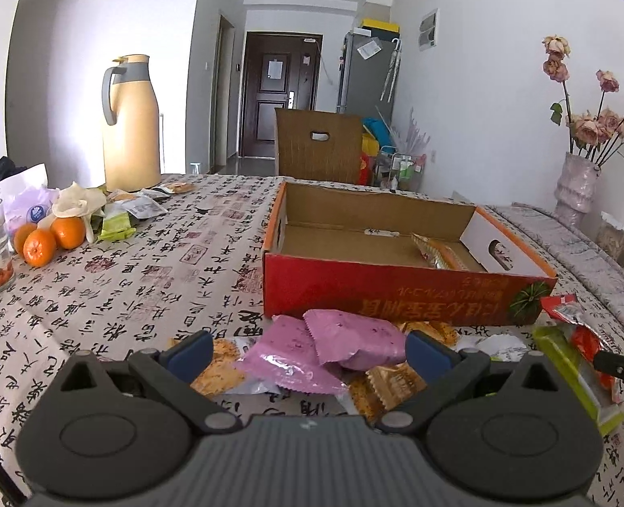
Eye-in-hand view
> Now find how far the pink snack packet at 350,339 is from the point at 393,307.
88 mm
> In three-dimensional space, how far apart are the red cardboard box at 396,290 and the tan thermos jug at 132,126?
598 mm
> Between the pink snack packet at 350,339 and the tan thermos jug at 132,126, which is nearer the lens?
the pink snack packet
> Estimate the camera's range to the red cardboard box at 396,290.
256 mm
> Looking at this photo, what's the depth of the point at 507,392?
60 mm
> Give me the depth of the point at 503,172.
1137 mm
